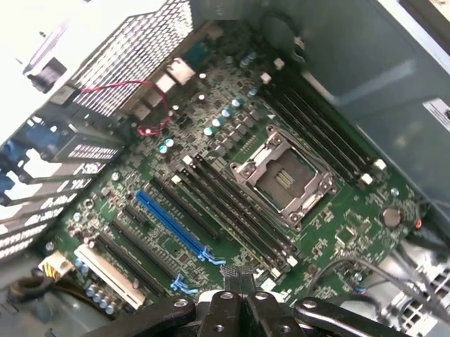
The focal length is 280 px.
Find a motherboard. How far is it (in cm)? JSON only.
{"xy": [256, 178], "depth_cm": 28.6}
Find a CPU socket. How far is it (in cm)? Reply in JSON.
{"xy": [286, 175], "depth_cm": 29.4}
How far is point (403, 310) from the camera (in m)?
0.302
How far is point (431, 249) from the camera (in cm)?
31.8
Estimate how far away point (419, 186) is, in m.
0.292
